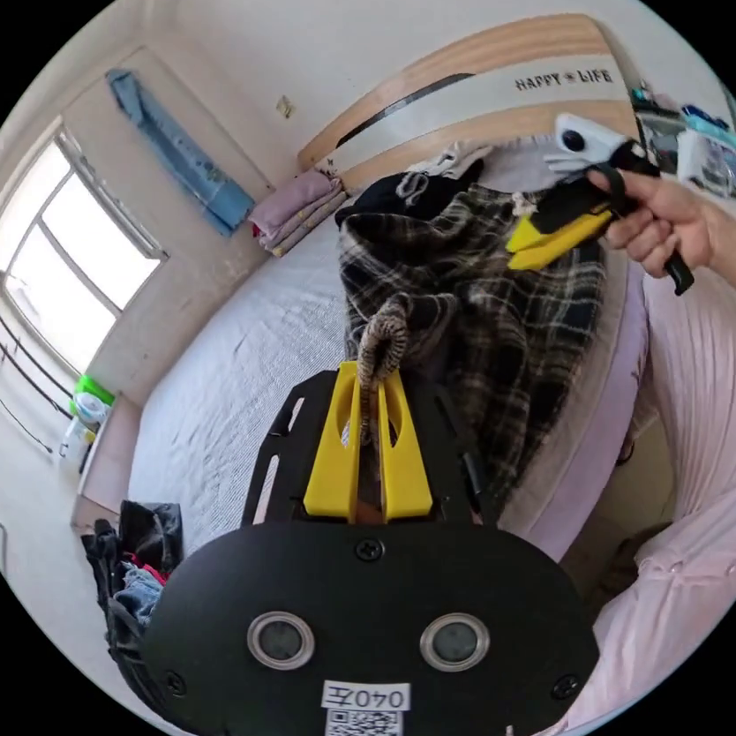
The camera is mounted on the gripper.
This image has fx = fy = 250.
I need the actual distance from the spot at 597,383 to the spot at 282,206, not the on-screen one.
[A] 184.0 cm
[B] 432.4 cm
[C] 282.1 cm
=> A
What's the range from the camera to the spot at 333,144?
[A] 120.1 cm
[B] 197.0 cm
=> A
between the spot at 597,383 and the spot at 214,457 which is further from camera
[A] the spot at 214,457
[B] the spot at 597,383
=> A
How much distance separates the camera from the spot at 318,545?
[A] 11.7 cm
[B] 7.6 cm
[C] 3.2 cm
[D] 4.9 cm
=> D
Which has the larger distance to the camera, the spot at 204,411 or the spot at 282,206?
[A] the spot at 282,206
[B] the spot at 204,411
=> A
